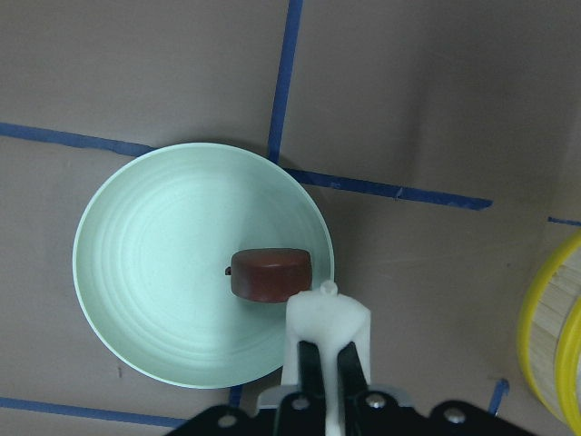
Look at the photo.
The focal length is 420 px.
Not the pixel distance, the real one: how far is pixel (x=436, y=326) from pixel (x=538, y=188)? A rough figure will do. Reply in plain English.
Somewhere around 6 inches.

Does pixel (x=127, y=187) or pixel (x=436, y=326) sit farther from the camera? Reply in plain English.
It would be pixel (x=436, y=326).

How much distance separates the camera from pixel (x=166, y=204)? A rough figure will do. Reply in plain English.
It's about 13 inches away.

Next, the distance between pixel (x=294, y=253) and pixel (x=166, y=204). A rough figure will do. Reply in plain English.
Just about 4 inches.

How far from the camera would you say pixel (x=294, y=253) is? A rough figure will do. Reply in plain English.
About 13 inches.

